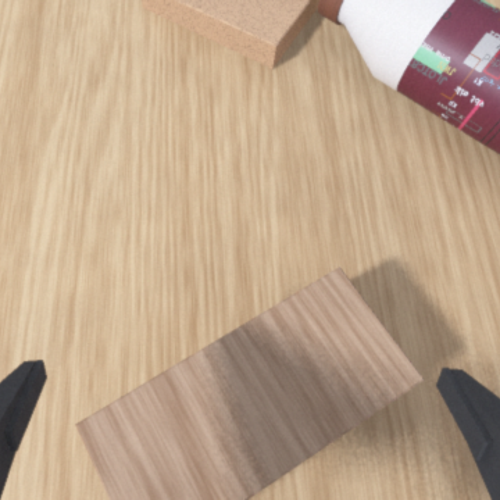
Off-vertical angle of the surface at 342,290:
90 deg
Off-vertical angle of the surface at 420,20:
55 deg
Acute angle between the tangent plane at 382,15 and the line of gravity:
37 deg
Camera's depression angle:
67 deg
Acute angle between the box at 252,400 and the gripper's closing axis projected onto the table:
32 deg
